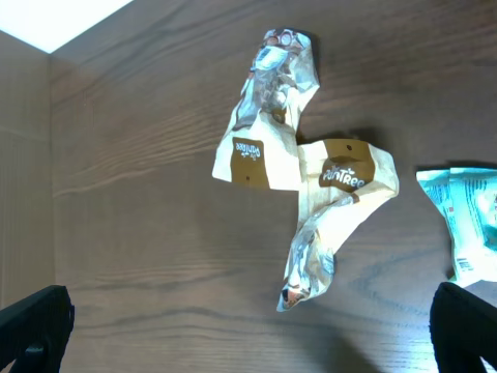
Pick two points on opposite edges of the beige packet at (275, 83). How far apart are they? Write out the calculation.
Real size: about 21.6 cm
Edge pixels: (254, 185), (287, 29)
Size in the image = sqrt((287 - 254)^2 + (185 - 29)^2) = 159 px
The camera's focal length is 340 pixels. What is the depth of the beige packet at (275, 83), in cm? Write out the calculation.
Depth = focal length * real size / size in the image = 340 * 21.6 / 159 = 46.2 cm
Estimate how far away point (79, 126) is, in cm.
69.6
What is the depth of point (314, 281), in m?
0.37
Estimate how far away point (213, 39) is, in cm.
54.6
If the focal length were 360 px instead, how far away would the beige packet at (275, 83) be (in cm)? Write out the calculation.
Depth = focal length * real size / size in the image = 360 * 21.6 / 159 = 48.9 cm
